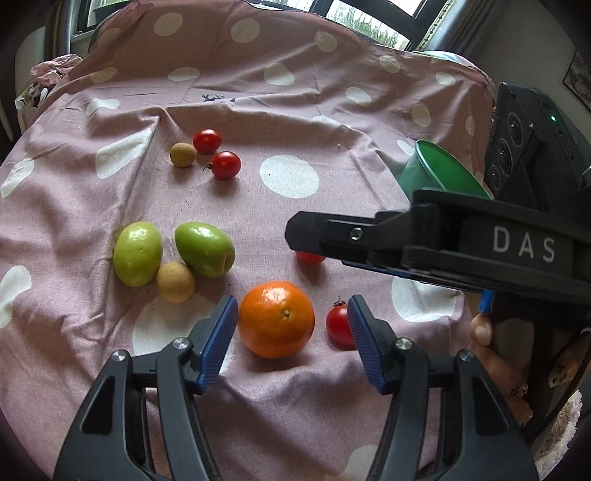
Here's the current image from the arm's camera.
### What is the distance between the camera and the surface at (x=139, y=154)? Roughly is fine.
Somewhere near 15 cm.

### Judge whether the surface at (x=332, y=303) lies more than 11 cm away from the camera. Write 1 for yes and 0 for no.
1

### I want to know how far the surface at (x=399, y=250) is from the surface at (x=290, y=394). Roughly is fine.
Close to 9 cm.

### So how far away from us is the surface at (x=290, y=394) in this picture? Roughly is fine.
Its depth is about 9 cm.

